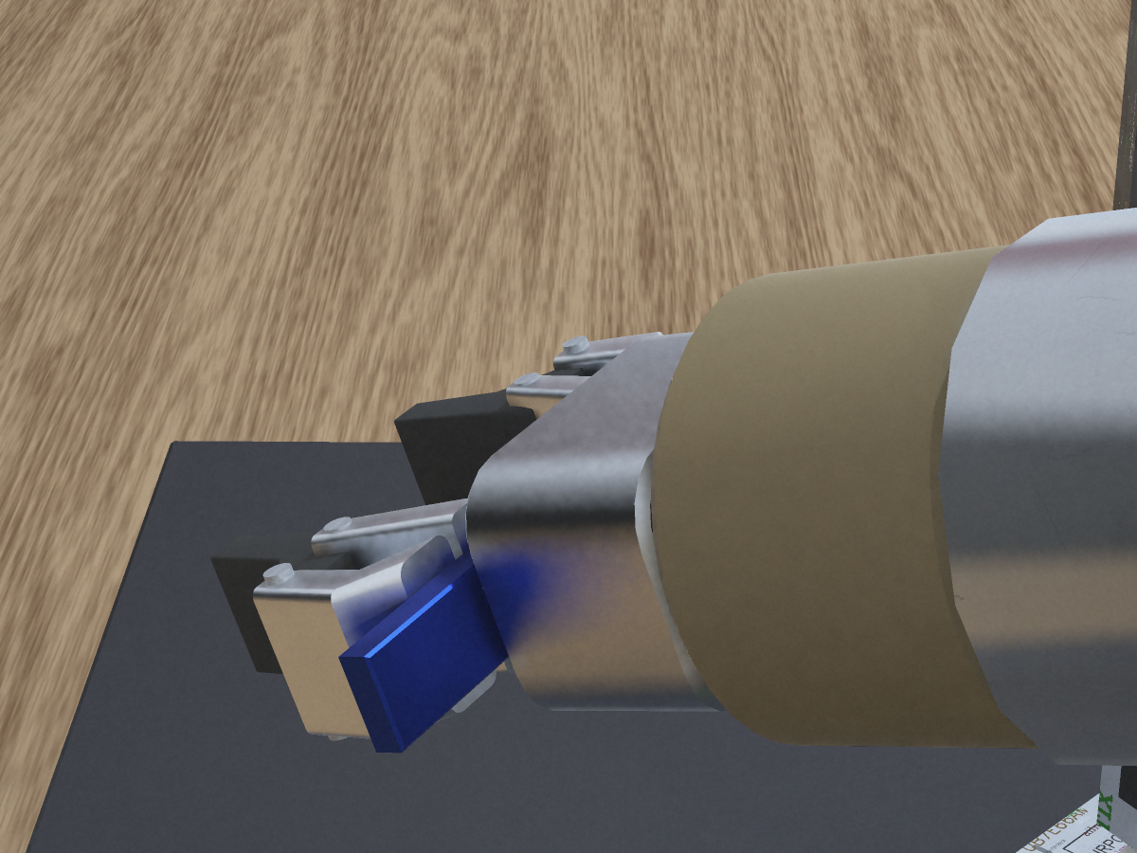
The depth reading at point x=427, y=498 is 47 cm.
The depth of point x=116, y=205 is 311 cm.
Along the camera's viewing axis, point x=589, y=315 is 281 cm out.
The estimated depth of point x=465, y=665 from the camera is 39 cm.
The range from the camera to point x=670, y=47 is 368 cm.
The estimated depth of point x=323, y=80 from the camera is 355 cm.
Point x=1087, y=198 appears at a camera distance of 313 cm.
